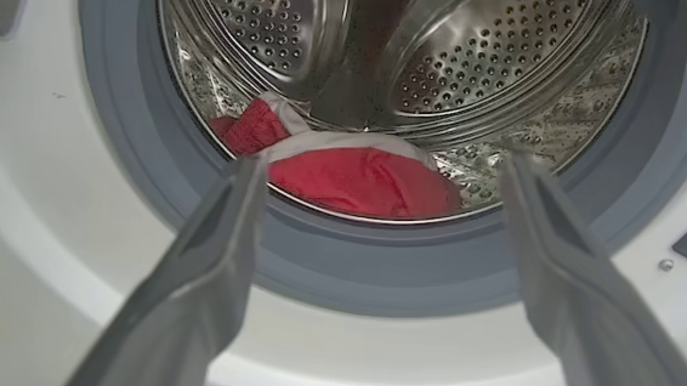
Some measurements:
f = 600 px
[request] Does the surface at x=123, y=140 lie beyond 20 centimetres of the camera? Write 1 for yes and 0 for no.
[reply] 1
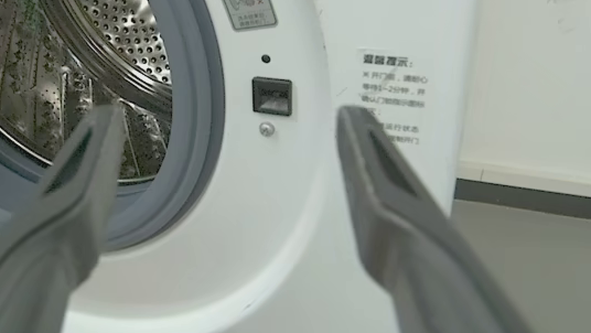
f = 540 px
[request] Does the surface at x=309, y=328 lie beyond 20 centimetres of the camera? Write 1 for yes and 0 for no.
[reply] 1
